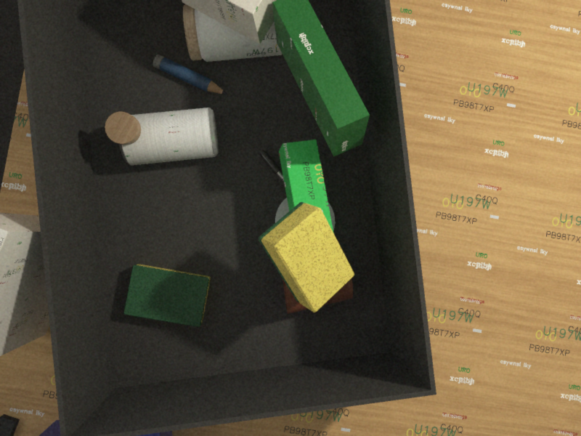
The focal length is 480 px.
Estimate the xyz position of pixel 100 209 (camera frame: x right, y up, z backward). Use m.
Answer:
(-0.266, 0.012, -0.669)

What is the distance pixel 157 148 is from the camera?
2.028ft

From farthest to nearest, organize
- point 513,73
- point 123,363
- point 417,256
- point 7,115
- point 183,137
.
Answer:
point 7,115 → point 513,73 → point 123,363 → point 183,137 → point 417,256

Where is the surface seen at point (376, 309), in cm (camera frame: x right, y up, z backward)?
(12.4, -13.2, -68.8)

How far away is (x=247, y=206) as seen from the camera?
26.85 inches

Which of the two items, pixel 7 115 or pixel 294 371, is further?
pixel 7 115

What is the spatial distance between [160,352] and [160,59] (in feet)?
1.334

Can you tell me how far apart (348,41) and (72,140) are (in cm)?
40.5

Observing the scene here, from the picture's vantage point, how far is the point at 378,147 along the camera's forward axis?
62.7 centimetres

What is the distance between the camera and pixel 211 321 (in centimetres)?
67.4

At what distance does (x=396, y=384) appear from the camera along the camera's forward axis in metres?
0.551

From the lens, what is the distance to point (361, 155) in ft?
2.278

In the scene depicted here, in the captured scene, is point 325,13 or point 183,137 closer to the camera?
point 183,137

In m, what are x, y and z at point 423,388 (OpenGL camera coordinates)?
(0.148, -0.189, -0.529)

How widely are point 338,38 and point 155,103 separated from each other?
0.280 metres

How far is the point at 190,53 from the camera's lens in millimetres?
632

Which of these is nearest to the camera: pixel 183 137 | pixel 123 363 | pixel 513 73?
pixel 183 137

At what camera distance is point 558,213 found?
712 mm

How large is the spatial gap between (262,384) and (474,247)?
36.2 cm

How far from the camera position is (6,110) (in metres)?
1.258

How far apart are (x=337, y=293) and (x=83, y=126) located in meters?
0.412

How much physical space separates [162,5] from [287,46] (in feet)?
0.769

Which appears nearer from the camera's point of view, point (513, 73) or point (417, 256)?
point (417, 256)
